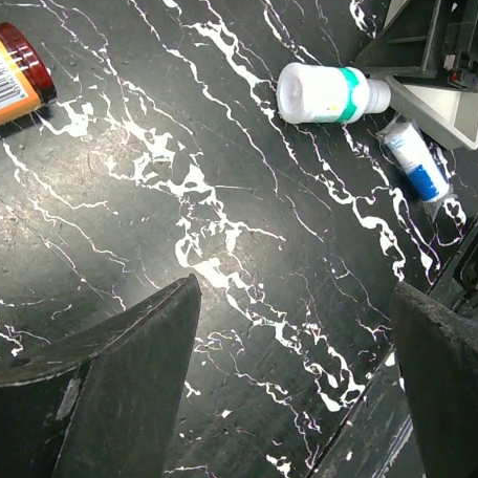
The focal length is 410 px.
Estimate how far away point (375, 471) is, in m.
0.381
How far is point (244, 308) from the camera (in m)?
0.317
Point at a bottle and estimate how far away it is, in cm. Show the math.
Location: (312, 93)
Edge pixels: (333, 68), (333, 122)
Apparent size = 122 − 68 = 54 px
Real size ≈ 4.1 cm
Distance from the camera = focal length × real size / apparent size = 410 × 4.1 / 54 = 31.1 cm
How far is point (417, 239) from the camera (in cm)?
42.7
